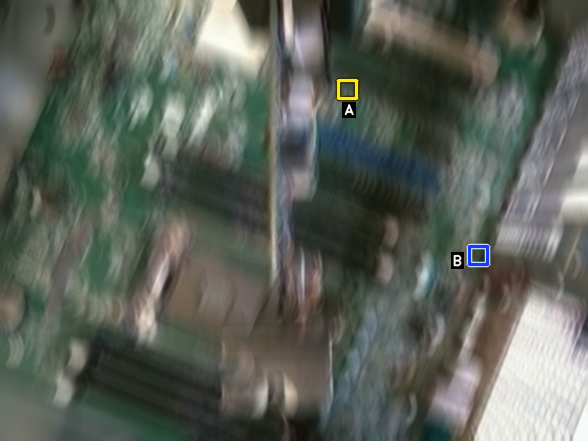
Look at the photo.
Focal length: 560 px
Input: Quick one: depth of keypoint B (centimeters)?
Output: 34.1 cm
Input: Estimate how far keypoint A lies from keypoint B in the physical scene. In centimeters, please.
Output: 13.1 cm
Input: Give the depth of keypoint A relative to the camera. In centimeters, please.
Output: 34.0 cm
